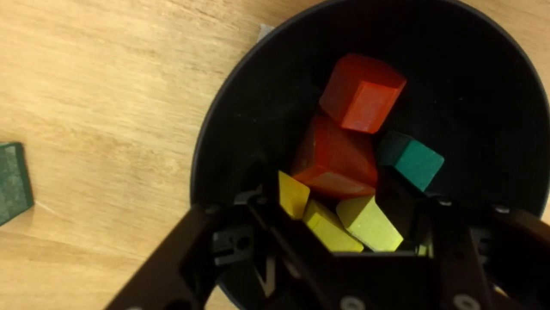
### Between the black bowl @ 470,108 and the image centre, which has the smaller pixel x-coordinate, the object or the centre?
the centre

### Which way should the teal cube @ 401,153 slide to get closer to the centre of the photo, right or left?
left

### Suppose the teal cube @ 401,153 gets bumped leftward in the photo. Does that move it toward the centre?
yes

